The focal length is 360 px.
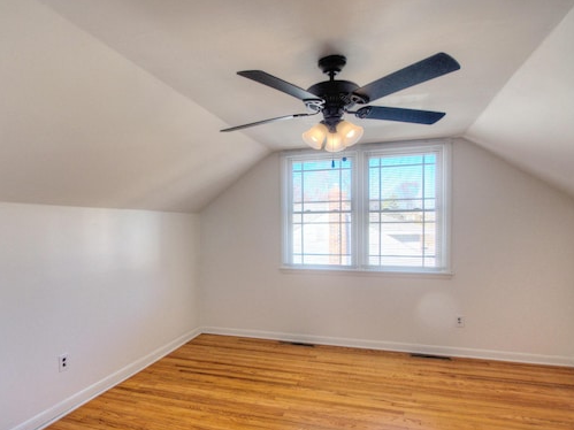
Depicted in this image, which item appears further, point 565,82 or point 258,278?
point 258,278

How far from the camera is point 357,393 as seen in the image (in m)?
2.96

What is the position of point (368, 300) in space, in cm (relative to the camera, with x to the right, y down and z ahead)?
(88, 95, 404)

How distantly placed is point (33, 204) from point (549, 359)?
4.67m

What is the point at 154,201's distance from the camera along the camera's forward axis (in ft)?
11.4

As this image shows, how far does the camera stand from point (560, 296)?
12.0 feet

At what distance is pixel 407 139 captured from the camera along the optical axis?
155 inches

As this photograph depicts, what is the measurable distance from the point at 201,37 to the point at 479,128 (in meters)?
2.66

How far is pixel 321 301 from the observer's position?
4.16 m

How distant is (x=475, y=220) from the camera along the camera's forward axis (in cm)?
383

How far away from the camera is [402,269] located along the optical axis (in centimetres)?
399

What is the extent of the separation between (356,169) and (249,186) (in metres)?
1.27

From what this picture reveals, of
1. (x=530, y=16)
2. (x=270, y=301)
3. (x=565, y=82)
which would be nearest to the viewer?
(x=530, y=16)

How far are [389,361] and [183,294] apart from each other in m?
2.37

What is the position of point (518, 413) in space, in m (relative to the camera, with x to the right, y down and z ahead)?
(1.65, 1.43, 2.72)

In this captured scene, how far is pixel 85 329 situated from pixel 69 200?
104cm

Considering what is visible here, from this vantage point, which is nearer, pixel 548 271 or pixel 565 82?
pixel 565 82

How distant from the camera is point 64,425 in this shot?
233 cm

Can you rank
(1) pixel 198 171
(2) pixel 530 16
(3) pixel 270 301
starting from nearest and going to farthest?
(2) pixel 530 16 < (1) pixel 198 171 < (3) pixel 270 301

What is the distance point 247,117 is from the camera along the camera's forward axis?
2.95m

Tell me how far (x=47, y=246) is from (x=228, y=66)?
1767mm

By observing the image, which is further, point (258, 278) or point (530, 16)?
point (258, 278)

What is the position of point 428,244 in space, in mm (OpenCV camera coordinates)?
(1495, 317, 3989)
